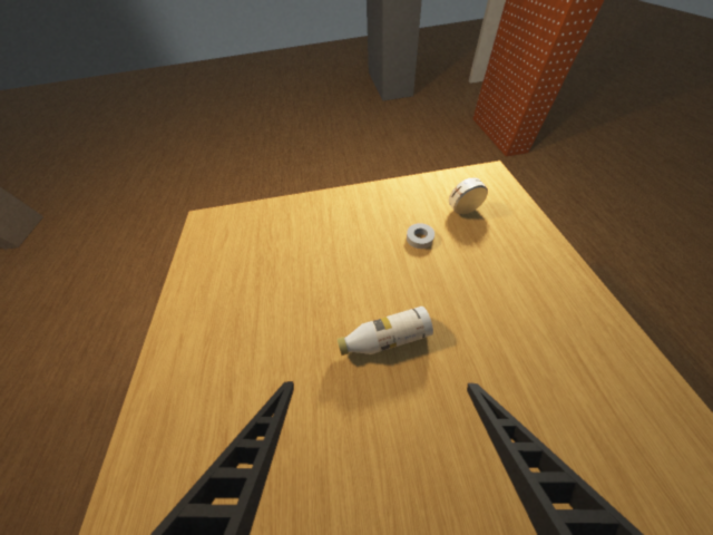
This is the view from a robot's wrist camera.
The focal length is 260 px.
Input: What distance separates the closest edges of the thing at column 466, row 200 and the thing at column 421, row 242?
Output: 8 cm
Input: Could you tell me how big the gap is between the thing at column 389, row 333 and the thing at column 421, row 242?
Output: 16 cm
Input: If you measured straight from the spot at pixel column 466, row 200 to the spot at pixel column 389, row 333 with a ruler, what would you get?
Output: 37 cm
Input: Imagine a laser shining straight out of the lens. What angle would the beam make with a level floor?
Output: 55 degrees
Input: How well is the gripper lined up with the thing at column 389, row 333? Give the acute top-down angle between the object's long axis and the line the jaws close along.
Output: 16 degrees
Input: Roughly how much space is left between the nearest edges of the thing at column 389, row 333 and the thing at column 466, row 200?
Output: 28 cm
